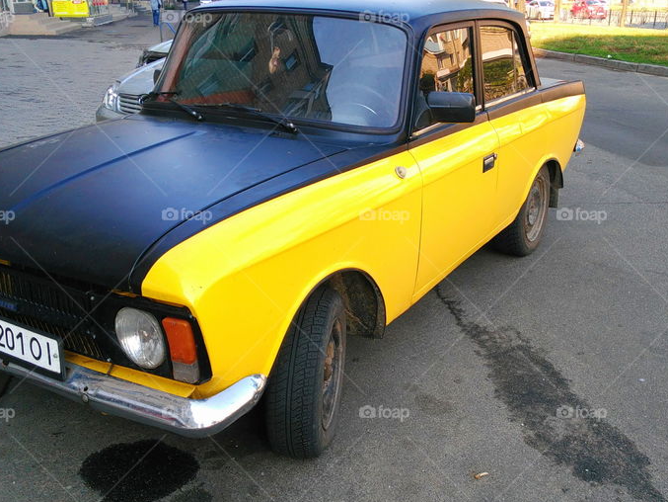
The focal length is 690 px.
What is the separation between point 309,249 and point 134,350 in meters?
0.68

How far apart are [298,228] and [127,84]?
5551 mm

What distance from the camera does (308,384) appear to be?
101 inches

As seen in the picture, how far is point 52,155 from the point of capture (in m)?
3.01

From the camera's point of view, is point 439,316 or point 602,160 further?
point 602,160

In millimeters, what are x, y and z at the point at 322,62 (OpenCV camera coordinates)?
(-55, -900, 3288)

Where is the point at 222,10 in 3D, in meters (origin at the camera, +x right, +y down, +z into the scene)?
(-0.60, -1.30, 3.73)

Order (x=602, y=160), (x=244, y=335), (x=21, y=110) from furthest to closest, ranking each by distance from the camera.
(x=21, y=110) → (x=602, y=160) → (x=244, y=335)

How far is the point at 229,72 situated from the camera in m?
3.50

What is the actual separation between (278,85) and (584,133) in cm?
717

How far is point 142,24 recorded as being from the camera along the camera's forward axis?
36.7m

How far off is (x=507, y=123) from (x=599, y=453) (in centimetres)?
203

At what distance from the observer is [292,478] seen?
108 inches

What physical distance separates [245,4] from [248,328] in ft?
6.95

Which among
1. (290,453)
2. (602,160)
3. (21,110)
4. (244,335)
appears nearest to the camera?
(244,335)

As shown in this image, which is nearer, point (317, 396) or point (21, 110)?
point (317, 396)

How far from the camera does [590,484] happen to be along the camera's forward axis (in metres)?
2.70

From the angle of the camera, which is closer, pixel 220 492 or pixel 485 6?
pixel 220 492

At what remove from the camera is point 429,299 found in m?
4.39

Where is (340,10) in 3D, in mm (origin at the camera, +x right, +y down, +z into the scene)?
(35, -1193, 3403)

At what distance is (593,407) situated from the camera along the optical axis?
3222 mm

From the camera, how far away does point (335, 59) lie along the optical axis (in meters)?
3.27

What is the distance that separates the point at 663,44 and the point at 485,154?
18342mm
